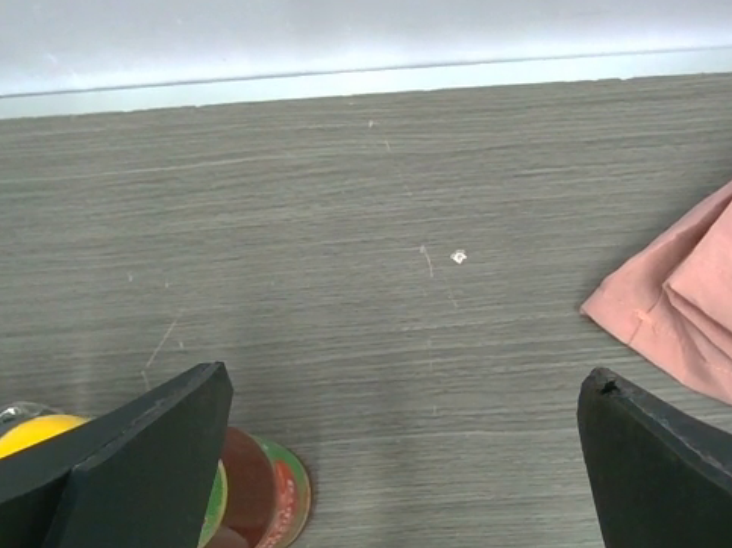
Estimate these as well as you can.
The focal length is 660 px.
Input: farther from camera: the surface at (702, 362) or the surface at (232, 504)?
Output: The surface at (702, 362)
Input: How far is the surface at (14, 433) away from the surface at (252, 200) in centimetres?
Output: ~24.0 cm
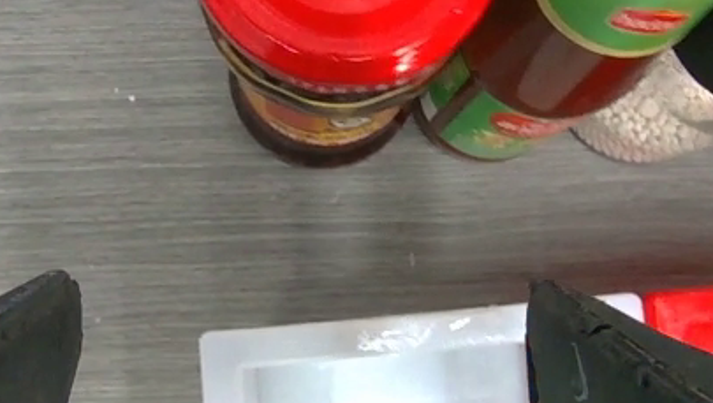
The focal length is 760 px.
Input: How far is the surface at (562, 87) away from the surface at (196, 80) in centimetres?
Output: ~14.8 cm
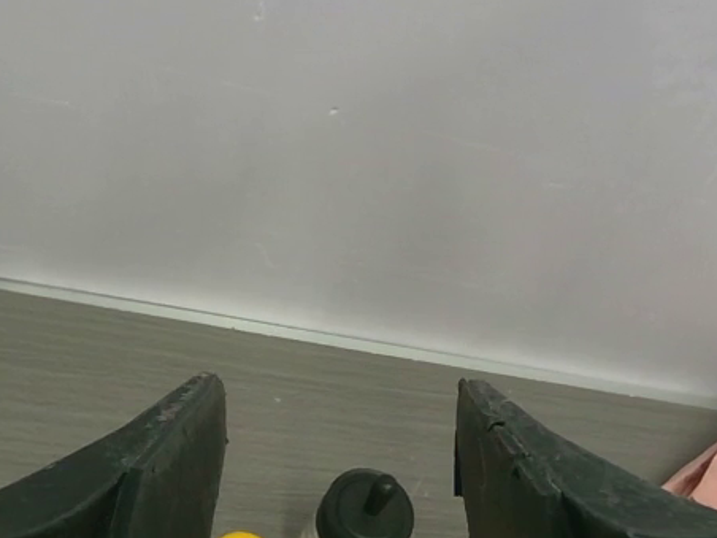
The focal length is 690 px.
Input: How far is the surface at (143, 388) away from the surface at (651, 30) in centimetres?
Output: ~47.6 cm
